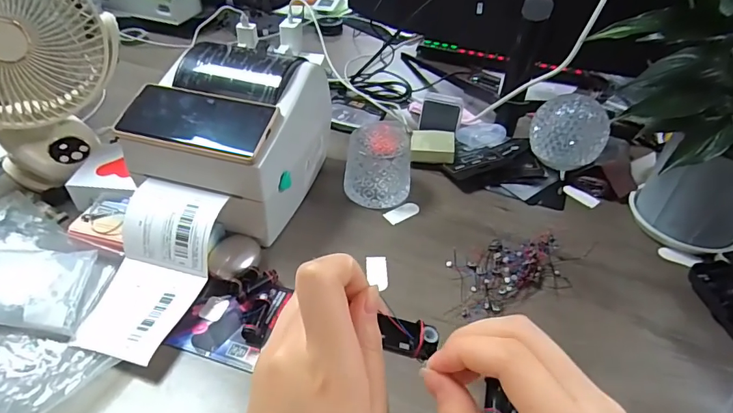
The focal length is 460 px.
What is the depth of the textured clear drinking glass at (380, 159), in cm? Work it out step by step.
Opposite edges: (379, 120), (379, 209)
True size ≈ 12.0 cm
Size in pixels = 209 − 120 = 89 px
Distance from the camera = focal length × true size ÷ size in pixels = 460 × 12.0 ÷ 89 = 62.0 cm
